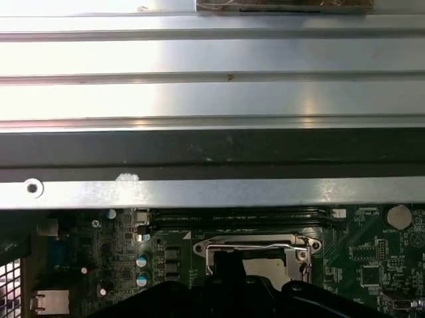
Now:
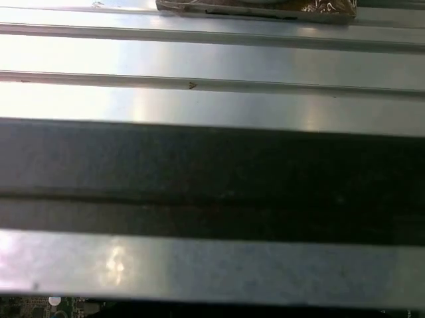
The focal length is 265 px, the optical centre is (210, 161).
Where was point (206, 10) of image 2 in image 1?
[240, 9]
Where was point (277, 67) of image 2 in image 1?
[305, 57]
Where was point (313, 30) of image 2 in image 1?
[335, 21]
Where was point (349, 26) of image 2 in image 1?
[367, 16]
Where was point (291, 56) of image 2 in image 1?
[317, 47]
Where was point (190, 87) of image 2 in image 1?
[229, 79]
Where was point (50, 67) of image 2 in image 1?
[104, 69]
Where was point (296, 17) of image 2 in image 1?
[320, 10]
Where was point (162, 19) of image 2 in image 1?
[200, 19]
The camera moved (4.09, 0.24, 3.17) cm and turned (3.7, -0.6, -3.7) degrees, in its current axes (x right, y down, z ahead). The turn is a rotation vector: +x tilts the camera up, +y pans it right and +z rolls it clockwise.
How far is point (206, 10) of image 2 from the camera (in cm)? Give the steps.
In image 1: (240, 9)
Lens distortion: small
Without the rotation = (240, 9) rotated by (-3.7, 0.6, 3.7) degrees = (251, 33)
Parallax in x = 251 - 206 = 45 px
Pixels from centre = 251 - 210 = 41 px
Depth = (focal length · move right - pixels from centre · move ahead) / parallax = (265 · 4.09 - 41 · 3.17) / 45 = (1083.85 - 129.97) / 45 = 953.88 / 45 = 21.2 cm
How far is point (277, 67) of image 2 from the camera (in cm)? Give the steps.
In image 1: (305, 57)
Lens distortion: small
Without the rotation = (305, 57) rotated by (-3.7, 0.6, 3.7) degrees = (312, 82)
Parallax in x = 312 - 277 = 35 px
Pixels from centre = 312 - 210 = 102 px
Depth = (focal length · move right - pixels from centre · move ahead) / parallax = (265 · 4.09 - 102 · 3.17) / 35 = (1083.85 - 323.34) / 35 = 760.51 / 35 = 21.7 cm
